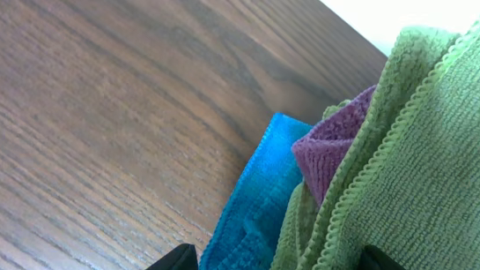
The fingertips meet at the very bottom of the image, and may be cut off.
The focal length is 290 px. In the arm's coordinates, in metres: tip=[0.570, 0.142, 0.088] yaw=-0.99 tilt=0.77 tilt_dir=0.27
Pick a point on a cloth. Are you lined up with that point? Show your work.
Cloth: at (236, 258)
Spot straight below the gripper: (253, 253)
Gap right in the picture ≈ -0.007 m
Gap up in the picture ≈ -0.001 m
Picture right, in the arm's axes = (cos(yaw), sin(yaw)) = (cos(-0.99), sin(-0.99)) = (0.549, -0.836)
Picture up, in the arm's axes = (-sin(yaw), cos(yaw)) = (0.836, 0.549)
Move = gap right × picture right + gap up × picture up = -0.007 × (0.549, -0.836) + (-0.001) × (0.836, 0.549) = (-0.005, 0.005) m
Target = tip + move = (0.570, 0.142) + (-0.005, 0.005) = (0.565, 0.147) m
Distance to move = √((-0.005)² + 0.005²) = 0.007 m
Lined up (within 0.02 m)? 0.007 < 0.02, so yes
